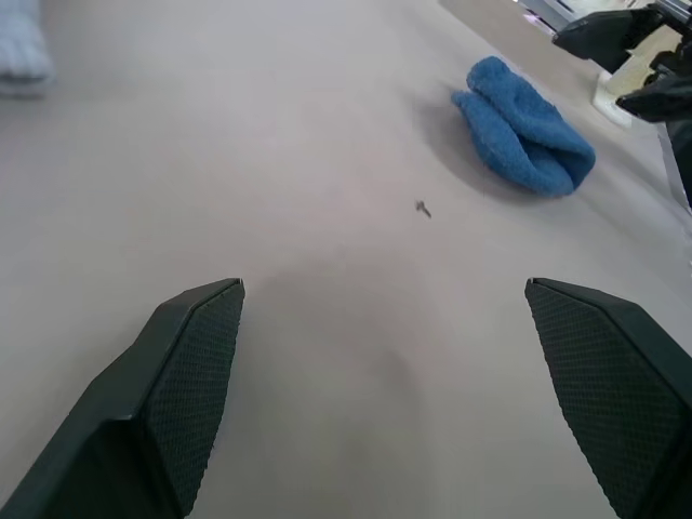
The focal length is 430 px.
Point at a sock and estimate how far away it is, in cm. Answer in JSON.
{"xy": [524, 130], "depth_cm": 21.4}
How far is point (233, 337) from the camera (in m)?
0.092
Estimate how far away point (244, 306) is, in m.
0.112
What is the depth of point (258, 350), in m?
0.106
